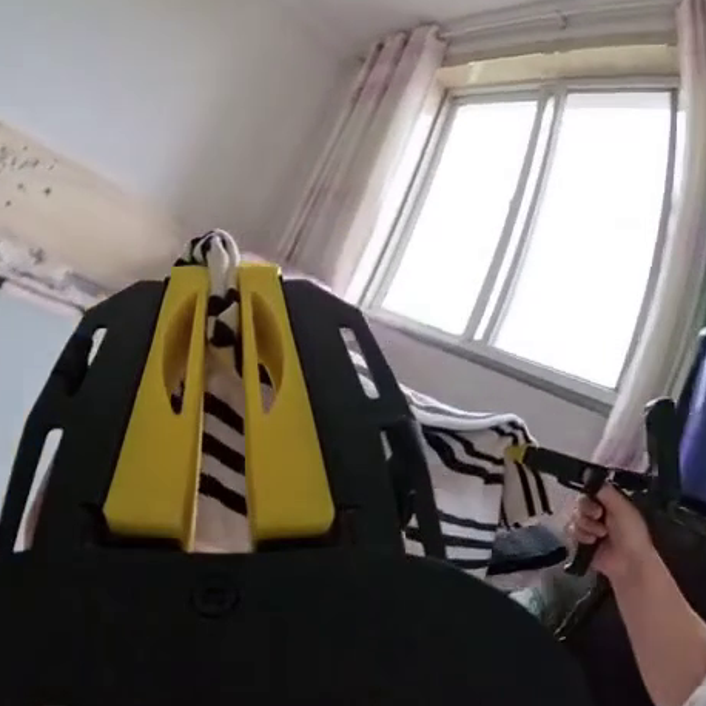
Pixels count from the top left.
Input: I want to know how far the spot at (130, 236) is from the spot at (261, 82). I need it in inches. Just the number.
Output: 61.1
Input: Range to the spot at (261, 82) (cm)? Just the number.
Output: 276.7
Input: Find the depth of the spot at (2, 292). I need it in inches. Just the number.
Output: 51.5
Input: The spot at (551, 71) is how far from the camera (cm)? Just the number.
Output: 232.2
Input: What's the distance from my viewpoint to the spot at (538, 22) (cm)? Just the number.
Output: 219.7
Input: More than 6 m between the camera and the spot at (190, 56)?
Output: no
